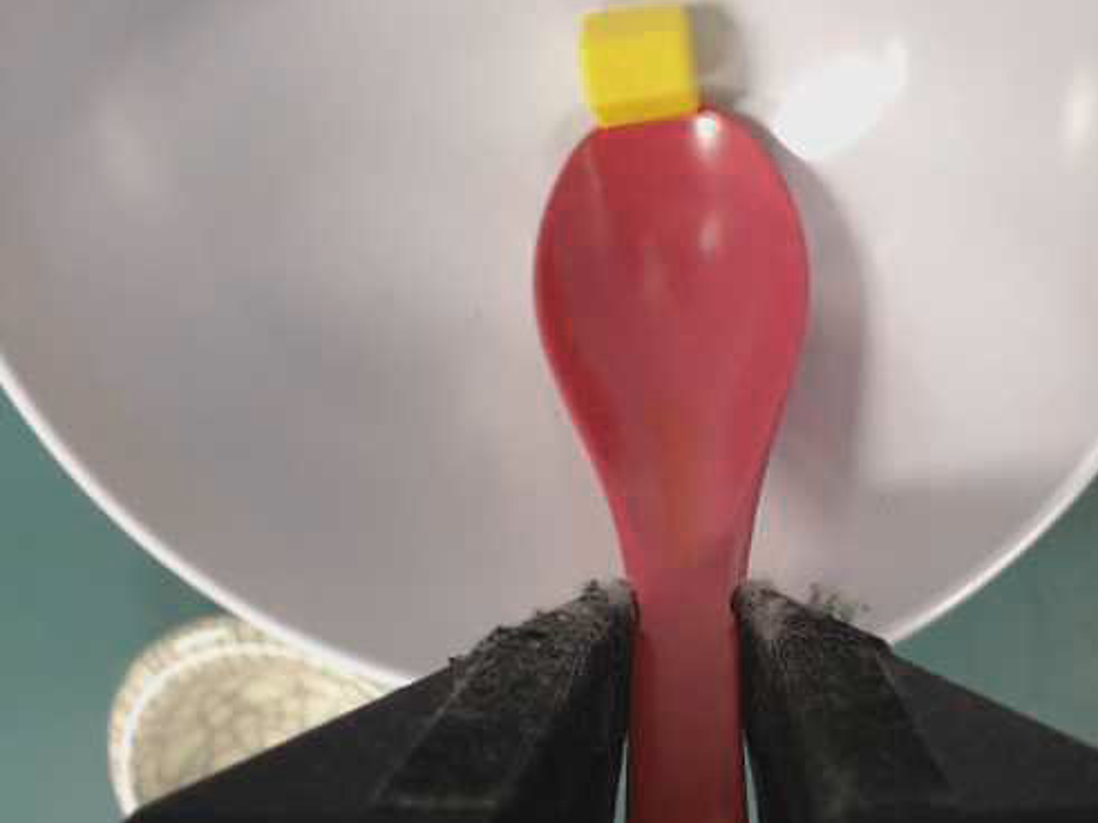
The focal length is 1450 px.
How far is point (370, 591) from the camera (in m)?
0.191
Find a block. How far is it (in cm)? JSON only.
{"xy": [638, 61], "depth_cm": 19.3}
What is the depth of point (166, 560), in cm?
18.3
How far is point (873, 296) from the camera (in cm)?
19.5
